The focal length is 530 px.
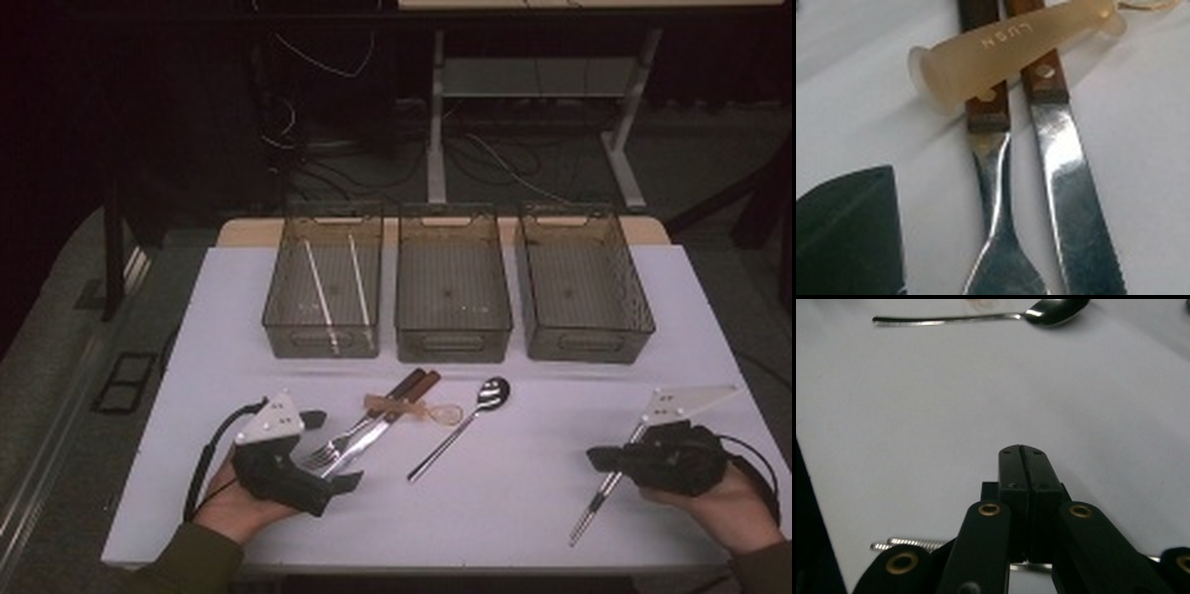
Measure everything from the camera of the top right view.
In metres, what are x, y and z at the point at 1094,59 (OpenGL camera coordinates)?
(0.038, 0.033, -0.192)

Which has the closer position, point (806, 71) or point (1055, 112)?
point (1055, 112)

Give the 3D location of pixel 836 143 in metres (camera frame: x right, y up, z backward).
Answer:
(-0.045, 0.001, -0.170)

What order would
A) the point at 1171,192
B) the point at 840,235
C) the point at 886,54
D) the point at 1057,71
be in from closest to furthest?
the point at 840,235 → the point at 1171,192 → the point at 1057,71 → the point at 886,54

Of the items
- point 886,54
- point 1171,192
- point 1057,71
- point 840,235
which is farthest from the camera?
point 886,54

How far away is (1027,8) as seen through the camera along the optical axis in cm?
19.7

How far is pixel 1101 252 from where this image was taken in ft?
0.452

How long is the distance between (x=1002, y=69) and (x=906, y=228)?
5.4 centimetres

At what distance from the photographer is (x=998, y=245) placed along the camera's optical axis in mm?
141

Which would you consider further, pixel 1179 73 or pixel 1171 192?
pixel 1179 73

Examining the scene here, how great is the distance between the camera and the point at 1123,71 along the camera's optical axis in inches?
7.37

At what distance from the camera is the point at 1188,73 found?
0.186 metres

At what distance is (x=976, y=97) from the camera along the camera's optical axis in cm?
16.4

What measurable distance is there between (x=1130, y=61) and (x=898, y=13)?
90 mm

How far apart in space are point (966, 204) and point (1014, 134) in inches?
1.14

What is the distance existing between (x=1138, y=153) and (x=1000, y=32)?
57 mm

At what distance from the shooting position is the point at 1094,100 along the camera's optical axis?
0.179 meters

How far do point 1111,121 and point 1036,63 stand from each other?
3.1 cm

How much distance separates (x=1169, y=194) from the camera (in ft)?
0.497

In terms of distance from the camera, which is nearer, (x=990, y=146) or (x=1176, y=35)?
(x=990, y=146)

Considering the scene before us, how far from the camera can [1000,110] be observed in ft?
0.535

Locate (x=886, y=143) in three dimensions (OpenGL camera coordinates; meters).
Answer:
(-0.031, 0.001, -0.169)

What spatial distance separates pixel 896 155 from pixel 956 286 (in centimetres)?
4.7
